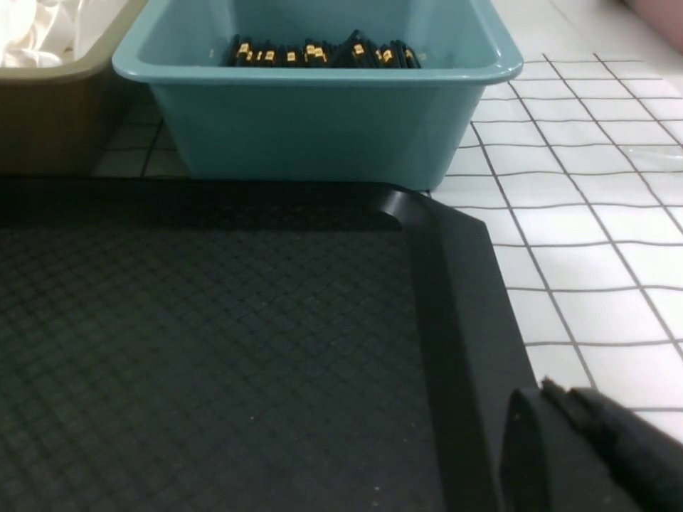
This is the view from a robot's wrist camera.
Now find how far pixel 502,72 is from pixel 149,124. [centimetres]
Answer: 26.3 cm.
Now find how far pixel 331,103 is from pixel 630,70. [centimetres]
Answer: 36.7 cm.
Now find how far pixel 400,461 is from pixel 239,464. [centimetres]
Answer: 6.4 cm.
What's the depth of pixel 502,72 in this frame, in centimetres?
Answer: 34.7 cm.
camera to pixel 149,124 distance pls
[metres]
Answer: 0.479 m.
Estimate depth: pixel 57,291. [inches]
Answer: 13.0 in.
